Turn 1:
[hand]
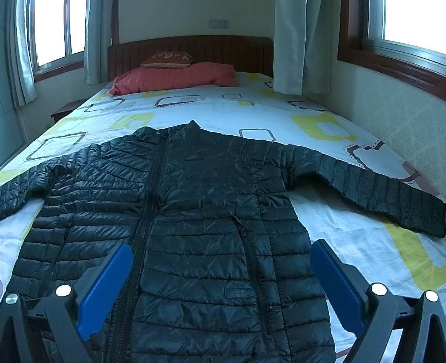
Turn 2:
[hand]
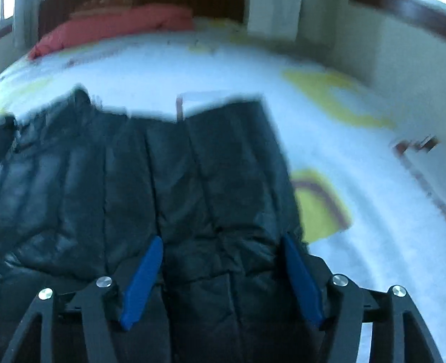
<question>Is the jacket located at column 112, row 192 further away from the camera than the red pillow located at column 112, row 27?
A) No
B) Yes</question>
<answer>A</answer>
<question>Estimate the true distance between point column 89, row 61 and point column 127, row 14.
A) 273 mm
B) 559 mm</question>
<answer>B</answer>
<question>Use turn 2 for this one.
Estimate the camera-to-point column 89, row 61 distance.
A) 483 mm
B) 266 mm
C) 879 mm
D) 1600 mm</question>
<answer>A</answer>
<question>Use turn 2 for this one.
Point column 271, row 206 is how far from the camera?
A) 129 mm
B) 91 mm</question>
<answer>A</answer>
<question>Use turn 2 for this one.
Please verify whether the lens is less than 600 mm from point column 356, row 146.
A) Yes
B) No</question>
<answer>A</answer>
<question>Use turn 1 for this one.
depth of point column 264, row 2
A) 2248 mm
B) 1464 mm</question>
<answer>B</answer>
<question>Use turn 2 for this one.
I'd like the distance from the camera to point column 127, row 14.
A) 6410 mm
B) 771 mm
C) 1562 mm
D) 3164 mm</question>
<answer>B</answer>
